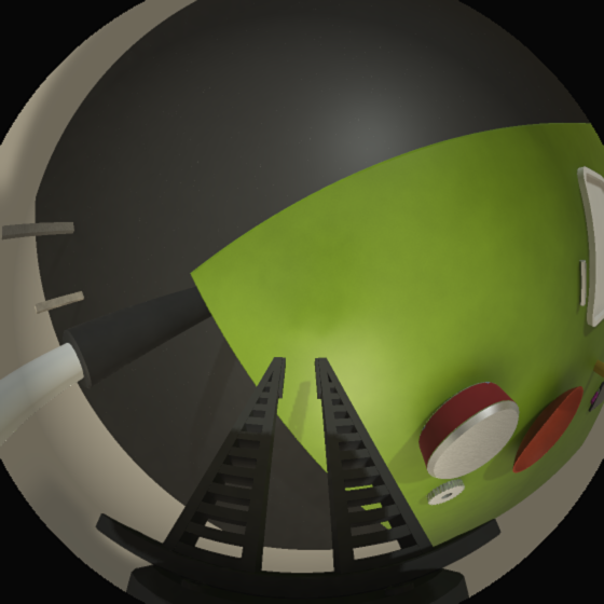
<question>Ranking the can at (x=467, y=430) and the gear at (x=443, y=490) by distance from the camera, which comes out farther?
A. the can
B. the gear</question>
<answer>B. the gear</answer>
<question>Which sits closer to the camera, point (x=143, y=383) or point (x=263, y=307), in this frame?
A. point (x=143, y=383)
B. point (x=263, y=307)</question>
<answer>B. point (x=263, y=307)</answer>
<question>Does point (x=493, y=307) sit beyond the 24 cm mark from the camera?
A. Yes
B. No</question>
<answer>B. No</answer>
<question>Assess if point (x=276, y=309) is at a larger distance from the camera than point (x=311, y=515).
A. No
B. Yes</question>
<answer>A. No</answer>
<question>So how far away from us is point (x=388, y=383) in this picture?
A. 38.6 cm
B. 12.2 cm
C. 21.7 cm</question>
<answer>B. 12.2 cm</answer>
<question>What distance is point (x=402, y=164) from the camera at?
A. 20.0 cm
B. 4.3 cm
C. 9.3 cm
D. 43.3 cm</question>
<answer>C. 9.3 cm</answer>
